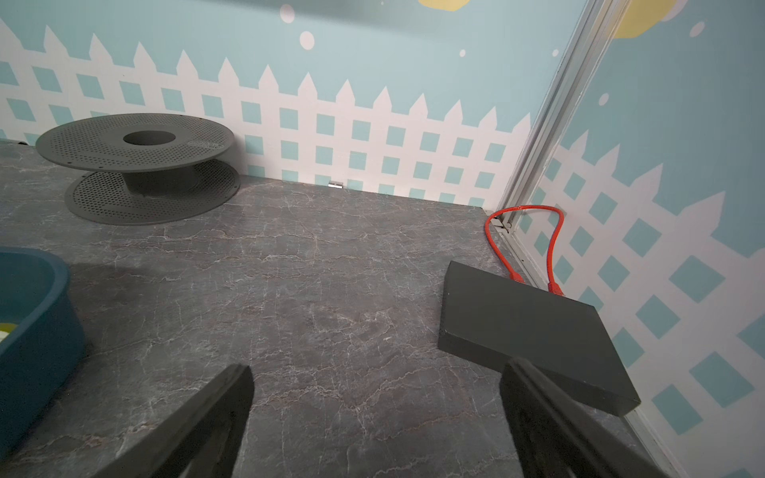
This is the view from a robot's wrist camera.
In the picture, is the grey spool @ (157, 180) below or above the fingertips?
In the picture, the grey spool @ (157, 180) is above the fingertips.
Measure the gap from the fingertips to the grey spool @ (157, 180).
My estimate: 16.0 in.
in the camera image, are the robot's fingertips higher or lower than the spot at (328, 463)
The robot's fingertips are higher in the camera image.
